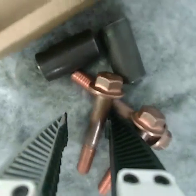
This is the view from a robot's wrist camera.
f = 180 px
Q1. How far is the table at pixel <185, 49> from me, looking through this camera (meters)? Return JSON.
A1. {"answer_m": 0.121}

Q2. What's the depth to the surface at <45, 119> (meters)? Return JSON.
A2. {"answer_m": 0.126}

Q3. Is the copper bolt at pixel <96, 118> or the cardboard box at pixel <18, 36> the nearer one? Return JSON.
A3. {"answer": "cardboard box"}

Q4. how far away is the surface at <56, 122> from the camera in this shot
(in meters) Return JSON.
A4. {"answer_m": 0.114}

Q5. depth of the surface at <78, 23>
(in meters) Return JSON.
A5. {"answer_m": 0.114}

